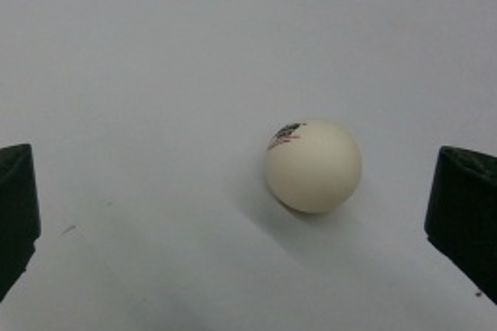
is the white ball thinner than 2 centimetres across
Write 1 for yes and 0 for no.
0
